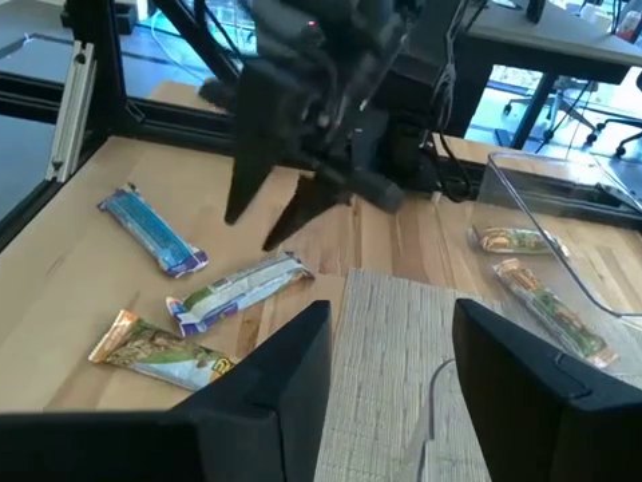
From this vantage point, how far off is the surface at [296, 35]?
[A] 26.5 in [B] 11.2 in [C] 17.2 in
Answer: B
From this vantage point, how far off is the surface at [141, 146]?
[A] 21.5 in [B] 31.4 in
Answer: A
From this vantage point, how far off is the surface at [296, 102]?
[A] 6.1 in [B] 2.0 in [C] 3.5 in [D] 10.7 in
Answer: D
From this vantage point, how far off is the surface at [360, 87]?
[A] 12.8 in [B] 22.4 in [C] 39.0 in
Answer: A
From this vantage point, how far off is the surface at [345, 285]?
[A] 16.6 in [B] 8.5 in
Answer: A
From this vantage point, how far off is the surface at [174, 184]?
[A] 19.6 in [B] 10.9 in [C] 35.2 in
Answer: A
